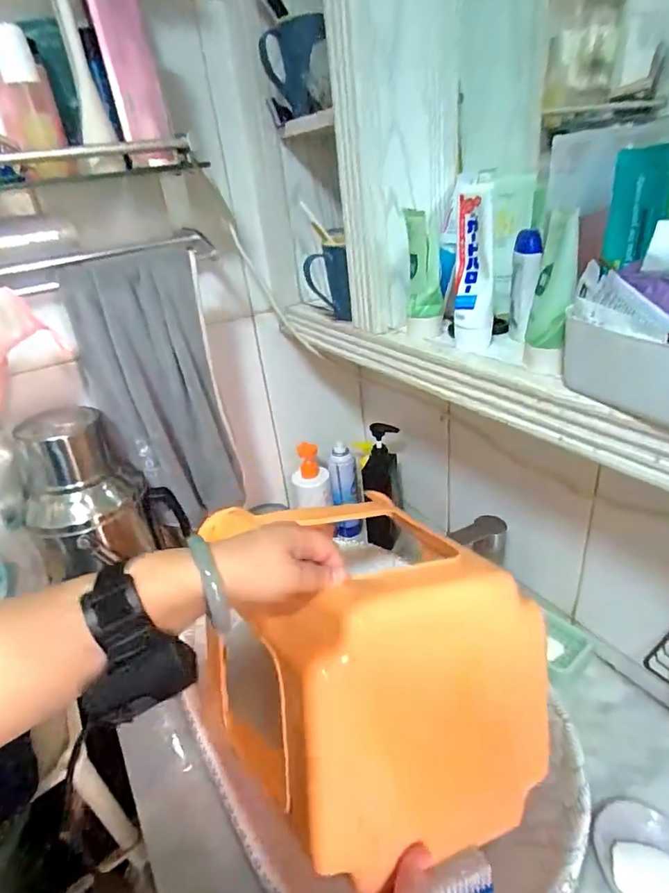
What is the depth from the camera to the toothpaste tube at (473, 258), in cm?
49.9
